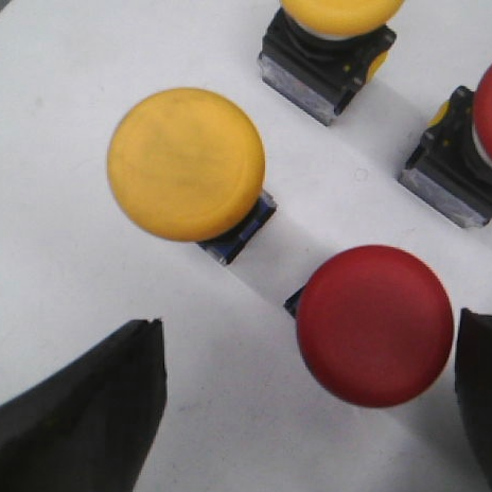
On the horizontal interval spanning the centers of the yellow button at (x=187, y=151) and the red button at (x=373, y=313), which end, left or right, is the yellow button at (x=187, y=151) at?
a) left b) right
a)
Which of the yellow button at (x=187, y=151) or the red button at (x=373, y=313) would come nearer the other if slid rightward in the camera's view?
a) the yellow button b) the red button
a)
